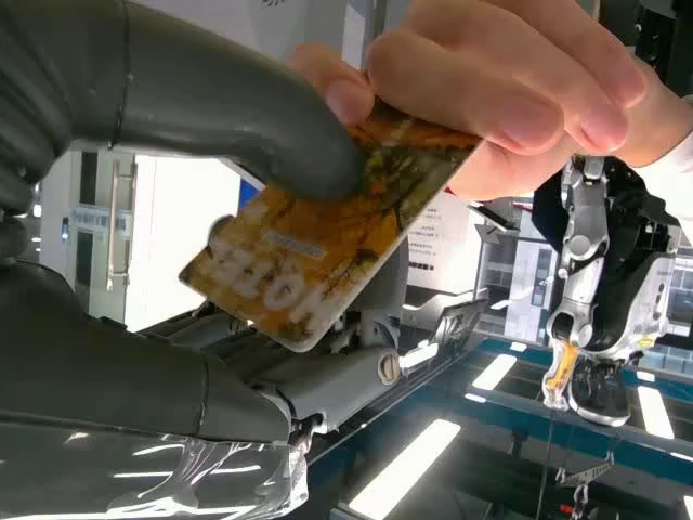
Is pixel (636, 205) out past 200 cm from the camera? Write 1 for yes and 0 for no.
0
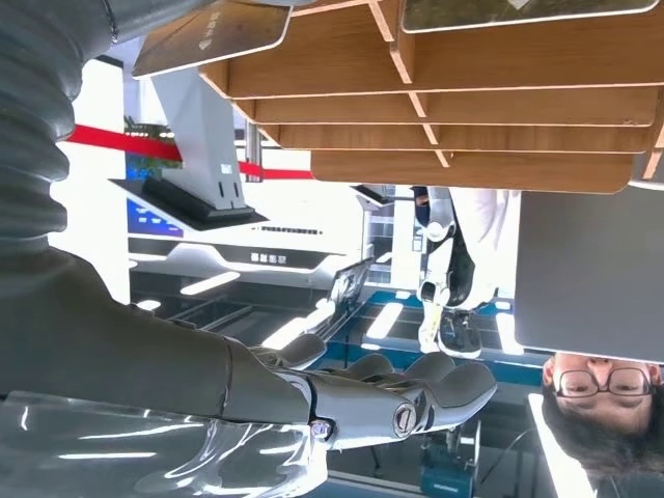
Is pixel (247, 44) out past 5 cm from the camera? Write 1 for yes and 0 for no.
1
